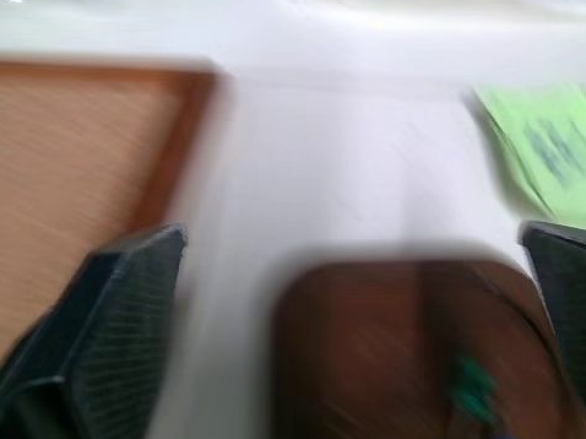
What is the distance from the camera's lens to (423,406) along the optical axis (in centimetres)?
13.3

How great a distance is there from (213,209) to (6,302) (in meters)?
0.084

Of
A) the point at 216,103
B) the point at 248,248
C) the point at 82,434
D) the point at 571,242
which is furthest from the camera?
the point at 216,103

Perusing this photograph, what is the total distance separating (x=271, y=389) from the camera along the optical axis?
0.149 meters

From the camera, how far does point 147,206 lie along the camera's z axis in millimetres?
204

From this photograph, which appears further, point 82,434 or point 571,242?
point 571,242

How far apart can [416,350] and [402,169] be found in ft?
0.332

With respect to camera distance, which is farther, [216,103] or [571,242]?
[216,103]

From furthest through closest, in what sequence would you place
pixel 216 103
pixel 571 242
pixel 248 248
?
pixel 216 103, pixel 248 248, pixel 571 242

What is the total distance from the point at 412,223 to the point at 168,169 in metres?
0.111

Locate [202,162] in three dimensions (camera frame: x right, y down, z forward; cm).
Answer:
(-4.2, -2.7, 22.4)

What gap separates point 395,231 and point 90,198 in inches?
5.12

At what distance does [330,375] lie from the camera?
142mm

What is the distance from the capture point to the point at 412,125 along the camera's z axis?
0.242 metres

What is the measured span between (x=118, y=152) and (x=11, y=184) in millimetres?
47

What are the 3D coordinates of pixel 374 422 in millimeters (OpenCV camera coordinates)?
(22, 56, 131)

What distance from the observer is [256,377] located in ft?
0.500

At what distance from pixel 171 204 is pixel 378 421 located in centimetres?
12.3

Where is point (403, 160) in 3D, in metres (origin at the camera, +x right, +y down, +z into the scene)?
(0.052, -0.028, 0.226)

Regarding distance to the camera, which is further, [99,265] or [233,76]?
[233,76]

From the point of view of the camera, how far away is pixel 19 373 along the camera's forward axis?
0.058 m

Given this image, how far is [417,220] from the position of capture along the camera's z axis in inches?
7.92

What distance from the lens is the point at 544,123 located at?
0.731ft
